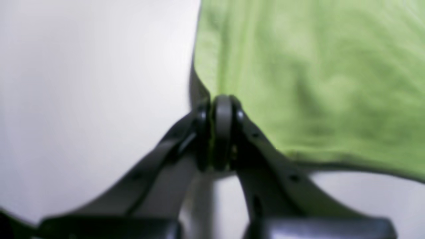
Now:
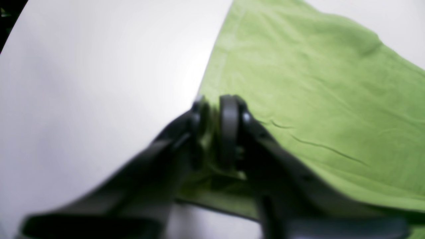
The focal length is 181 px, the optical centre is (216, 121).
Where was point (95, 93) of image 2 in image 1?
out of view
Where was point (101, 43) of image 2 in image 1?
out of view
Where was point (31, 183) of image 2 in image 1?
out of view
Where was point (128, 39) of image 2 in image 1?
out of view
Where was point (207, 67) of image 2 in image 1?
out of view
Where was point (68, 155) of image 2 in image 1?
out of view
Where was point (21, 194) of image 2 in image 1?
out of view
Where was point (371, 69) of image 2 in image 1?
out of view
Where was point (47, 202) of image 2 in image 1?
out of view
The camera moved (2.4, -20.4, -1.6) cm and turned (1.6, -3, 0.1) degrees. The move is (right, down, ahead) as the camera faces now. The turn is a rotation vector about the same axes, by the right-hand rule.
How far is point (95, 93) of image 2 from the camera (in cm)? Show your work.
Match in image 1: out of view, so can't triangulate
Depth by eye ~ 18.6 cm
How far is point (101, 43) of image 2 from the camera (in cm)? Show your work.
Match in image 1: out of view, so can't triangulate
Depth by eye ~ 19.7 cm
